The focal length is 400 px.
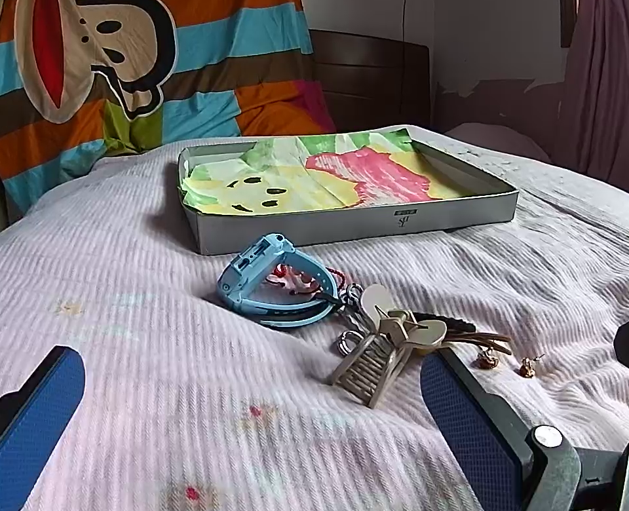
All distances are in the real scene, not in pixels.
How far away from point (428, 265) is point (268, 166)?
283 millimetres

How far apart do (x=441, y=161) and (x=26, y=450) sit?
56.7 cm

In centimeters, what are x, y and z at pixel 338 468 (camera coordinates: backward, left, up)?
(-14.7, -1.2, -8.5)

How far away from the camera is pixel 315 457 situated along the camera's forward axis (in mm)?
150

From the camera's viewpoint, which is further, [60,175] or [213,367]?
[60,175]

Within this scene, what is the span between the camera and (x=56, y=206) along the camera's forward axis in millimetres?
311

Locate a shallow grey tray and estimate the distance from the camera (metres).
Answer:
(358, 232), 0.352 metres

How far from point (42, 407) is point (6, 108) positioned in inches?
58.20

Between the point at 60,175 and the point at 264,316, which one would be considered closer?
the point at 264,316

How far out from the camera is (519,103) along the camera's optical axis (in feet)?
4.334

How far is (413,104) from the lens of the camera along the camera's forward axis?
6.105 feet

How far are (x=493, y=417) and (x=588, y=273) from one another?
1.074 ft

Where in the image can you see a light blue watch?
[270, 282]

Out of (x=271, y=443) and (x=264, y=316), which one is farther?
(x=264, y=316)

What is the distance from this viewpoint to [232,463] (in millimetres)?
140

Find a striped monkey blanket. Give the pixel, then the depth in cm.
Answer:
(142, 29), 131.0 cm

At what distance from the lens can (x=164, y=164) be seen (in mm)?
477

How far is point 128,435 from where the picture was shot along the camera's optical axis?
0.135 meters

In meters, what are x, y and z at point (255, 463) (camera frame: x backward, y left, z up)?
(-0.143, 0.021, -0.082)

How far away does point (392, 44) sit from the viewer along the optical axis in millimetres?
1742
